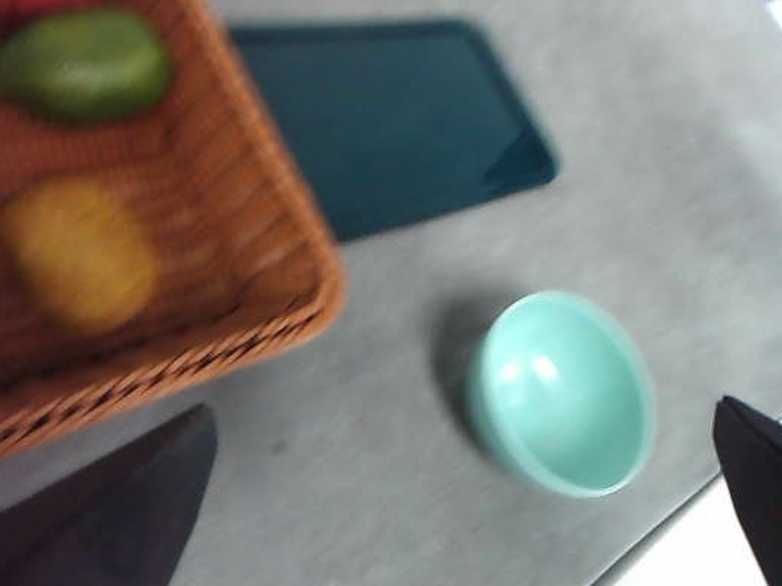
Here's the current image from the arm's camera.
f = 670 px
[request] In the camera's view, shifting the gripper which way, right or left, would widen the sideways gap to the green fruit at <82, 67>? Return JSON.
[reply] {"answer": "right"}
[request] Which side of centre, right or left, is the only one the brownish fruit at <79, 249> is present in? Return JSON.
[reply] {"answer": "left"}
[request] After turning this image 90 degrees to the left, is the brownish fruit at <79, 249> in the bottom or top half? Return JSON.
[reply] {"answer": "bottom"}
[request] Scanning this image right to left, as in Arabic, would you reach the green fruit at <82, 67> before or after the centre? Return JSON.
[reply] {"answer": "after"}
